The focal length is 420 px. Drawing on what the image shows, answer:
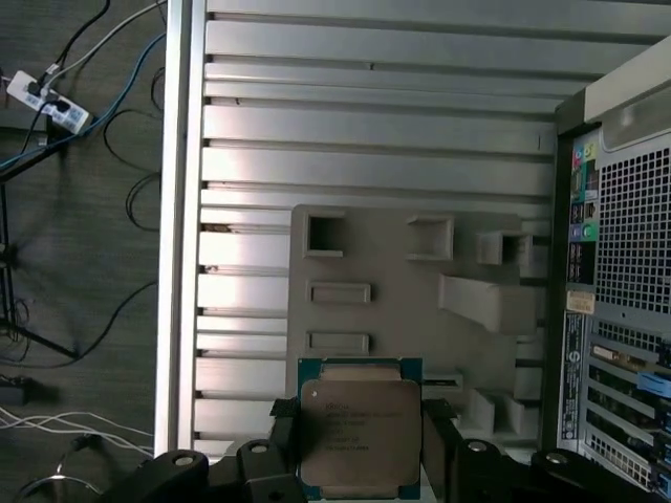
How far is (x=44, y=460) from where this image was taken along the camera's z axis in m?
1.21

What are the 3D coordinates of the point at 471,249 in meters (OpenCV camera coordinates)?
(0.128, -0.006, 0.389)

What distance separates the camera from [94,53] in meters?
1.18

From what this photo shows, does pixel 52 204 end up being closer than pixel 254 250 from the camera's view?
No

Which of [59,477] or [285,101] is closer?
[285,101]

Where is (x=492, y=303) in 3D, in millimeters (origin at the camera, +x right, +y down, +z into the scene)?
(97, 29, 255)

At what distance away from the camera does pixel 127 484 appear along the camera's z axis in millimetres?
90

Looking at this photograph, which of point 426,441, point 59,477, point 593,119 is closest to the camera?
point 426,441

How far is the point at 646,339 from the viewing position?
291 millimetres

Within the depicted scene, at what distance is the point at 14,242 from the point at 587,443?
143.0cm

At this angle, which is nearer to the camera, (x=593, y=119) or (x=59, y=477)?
(x=593, y=119)

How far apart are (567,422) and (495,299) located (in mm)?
220

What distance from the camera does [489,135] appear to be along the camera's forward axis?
39.4 cm

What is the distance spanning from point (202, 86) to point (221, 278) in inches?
7.11

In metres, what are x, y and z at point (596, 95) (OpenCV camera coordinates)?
(0.207, -0.128, 0.325)

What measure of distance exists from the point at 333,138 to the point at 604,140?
0.23m

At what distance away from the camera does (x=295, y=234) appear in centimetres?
38.4

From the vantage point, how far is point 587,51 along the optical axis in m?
0.39

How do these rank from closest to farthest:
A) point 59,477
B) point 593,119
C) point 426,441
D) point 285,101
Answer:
1. point 426,441
2. point 593,119
3. point 285,101
4. point 59,477

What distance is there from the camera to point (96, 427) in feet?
3.95

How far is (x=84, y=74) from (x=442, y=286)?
4.162ft

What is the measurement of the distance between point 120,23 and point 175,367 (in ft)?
3.92

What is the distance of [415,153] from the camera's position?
397 mm
